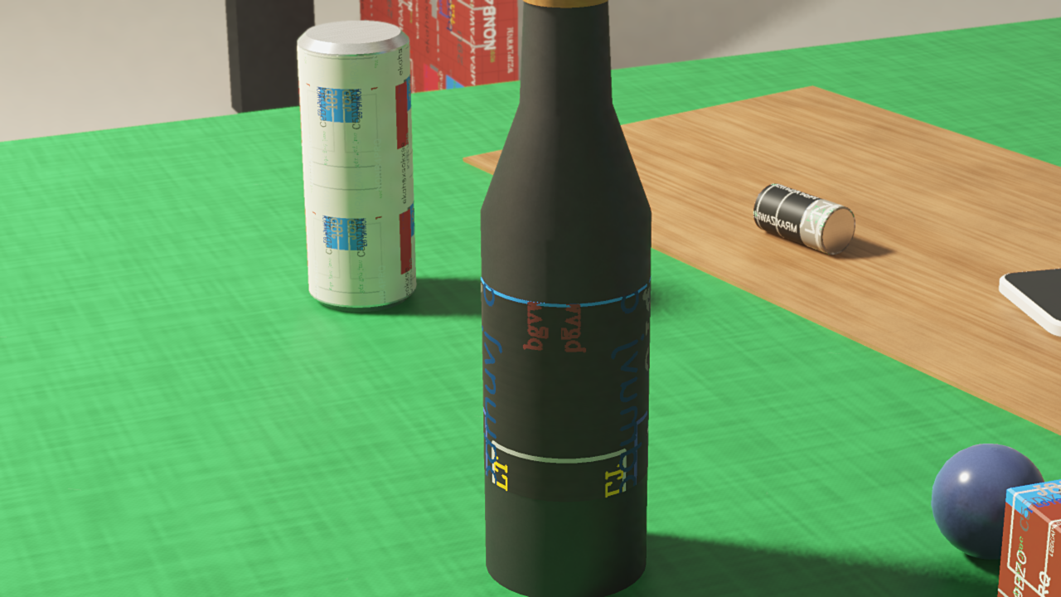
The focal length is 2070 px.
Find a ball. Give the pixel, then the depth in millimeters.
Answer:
[979,496], 752 millimeters

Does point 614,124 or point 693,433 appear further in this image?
point 693,433

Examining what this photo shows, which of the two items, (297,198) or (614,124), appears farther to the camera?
(297,198)

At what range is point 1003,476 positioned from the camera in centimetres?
75.3

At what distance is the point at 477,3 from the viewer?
3.31 m

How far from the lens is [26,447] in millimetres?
870

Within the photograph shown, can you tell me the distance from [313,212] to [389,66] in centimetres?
8.3

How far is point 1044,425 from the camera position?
2.893 feet

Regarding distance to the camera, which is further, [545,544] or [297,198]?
[297,198]

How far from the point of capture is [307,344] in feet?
3.19

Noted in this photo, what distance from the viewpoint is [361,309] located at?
3.308 ft

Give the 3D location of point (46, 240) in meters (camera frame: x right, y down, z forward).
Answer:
(-0.259, -0.031, 1.110)

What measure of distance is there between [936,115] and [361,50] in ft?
1.61

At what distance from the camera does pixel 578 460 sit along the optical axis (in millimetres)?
727

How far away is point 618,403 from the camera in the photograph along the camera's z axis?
0.72 meters

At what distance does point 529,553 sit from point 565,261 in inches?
4.47

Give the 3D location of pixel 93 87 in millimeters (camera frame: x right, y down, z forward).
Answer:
(-820, -396, 3891)

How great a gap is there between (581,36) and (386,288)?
0.34m
